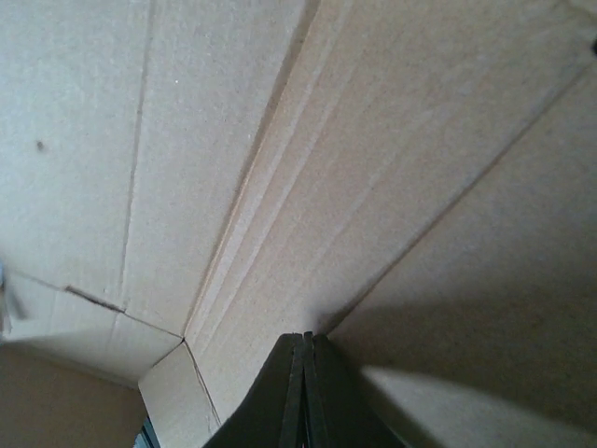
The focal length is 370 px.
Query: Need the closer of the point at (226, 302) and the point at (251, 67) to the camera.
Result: the point at (251, 67)
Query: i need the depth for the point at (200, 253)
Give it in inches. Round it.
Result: 5 in
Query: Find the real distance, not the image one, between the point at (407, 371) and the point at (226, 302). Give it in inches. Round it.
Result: 3 in
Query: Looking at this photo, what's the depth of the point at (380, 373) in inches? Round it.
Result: 3 in
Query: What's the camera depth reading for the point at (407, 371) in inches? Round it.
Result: 3 in
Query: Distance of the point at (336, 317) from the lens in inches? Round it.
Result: 4 in
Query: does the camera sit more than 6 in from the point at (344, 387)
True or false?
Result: false
